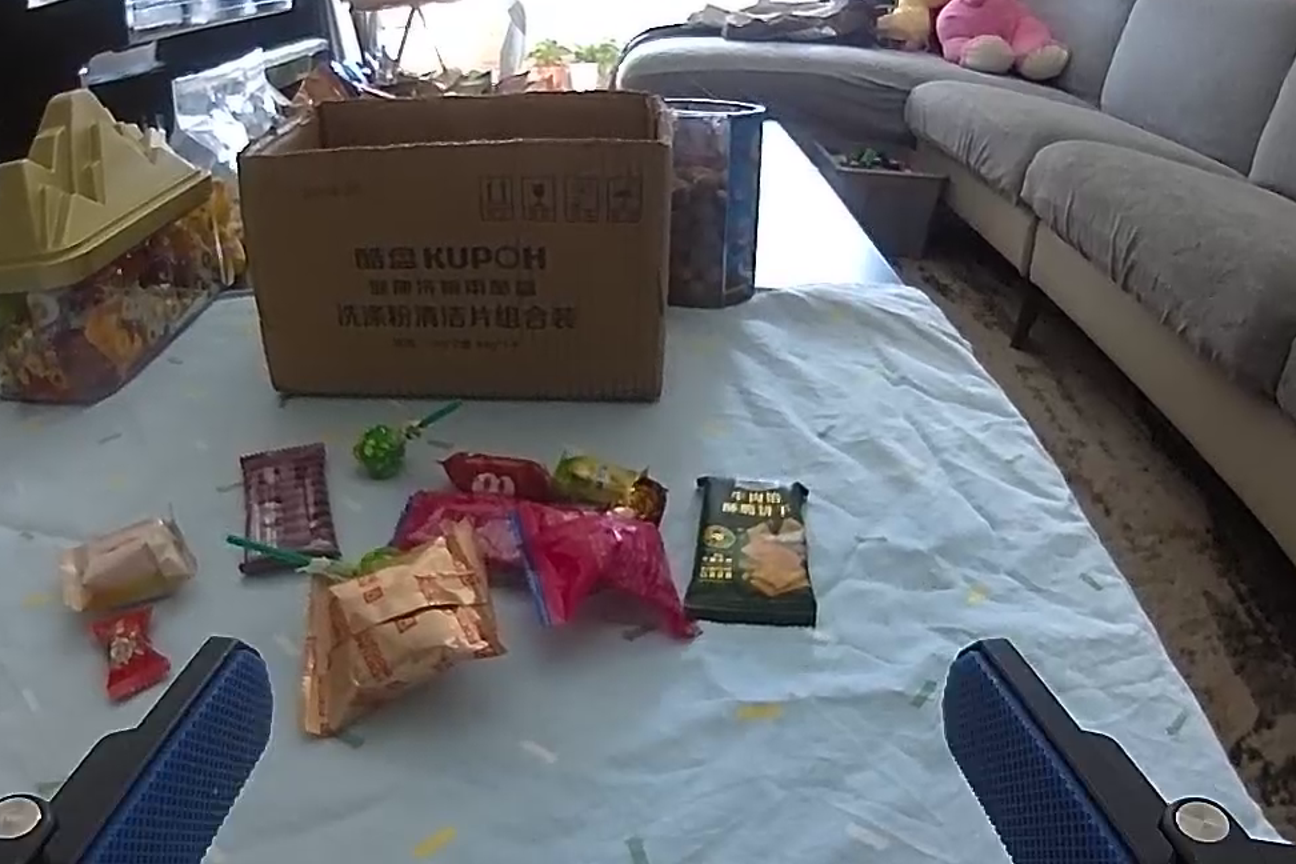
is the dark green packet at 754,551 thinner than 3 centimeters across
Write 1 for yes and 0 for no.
0
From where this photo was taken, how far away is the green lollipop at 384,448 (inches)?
It's 15.4 inches away.
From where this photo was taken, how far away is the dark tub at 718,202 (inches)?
21.4 inches, roughly.
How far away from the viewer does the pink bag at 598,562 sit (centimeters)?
I'd estimate 29.6 centimeters.
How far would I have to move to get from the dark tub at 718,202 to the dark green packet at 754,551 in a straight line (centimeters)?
They're about 28.9 centimeters apart.
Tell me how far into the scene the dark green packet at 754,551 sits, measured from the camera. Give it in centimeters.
Roughly 33.4 centimeters from the viewpoint.
